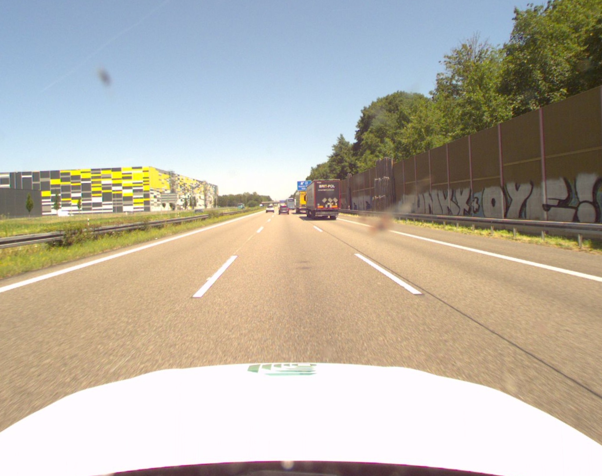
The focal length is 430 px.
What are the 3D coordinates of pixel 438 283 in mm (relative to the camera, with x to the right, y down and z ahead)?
(2550, 815, 8280)

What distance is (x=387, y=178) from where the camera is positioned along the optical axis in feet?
162

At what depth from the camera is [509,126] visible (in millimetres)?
24140

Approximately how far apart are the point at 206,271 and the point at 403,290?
475 centimetres

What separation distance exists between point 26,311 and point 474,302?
22.5ft

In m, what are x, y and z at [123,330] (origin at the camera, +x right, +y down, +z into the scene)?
(-2.24, 1.14, 5.34)

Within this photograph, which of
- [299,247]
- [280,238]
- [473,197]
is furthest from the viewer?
[473,197]

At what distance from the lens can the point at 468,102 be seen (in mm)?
31484

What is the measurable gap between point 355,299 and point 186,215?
1233 inches

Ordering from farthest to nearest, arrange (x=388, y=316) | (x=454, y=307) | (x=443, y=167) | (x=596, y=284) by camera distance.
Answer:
(x=443, y=167) → (x=596, y=284) → (x=454, y=307) → (x=388, y=316)

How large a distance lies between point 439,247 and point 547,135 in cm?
1055

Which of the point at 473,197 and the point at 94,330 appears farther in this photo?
the point at 473,197

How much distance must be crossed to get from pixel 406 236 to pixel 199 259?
36.9 feet

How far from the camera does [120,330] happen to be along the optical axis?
5394 mm

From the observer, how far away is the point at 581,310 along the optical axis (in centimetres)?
619

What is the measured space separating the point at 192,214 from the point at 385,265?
3051cm

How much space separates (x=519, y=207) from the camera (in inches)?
940

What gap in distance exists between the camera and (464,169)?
99.6ft

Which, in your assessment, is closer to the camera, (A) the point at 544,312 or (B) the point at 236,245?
(A) the point at 544,312

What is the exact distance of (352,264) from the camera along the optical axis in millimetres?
11142

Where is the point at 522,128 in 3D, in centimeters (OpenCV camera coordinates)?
(1166, -578, 2291)

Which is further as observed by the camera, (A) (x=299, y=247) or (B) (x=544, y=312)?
(A) (x=299, y=247)

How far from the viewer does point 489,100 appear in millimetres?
30179
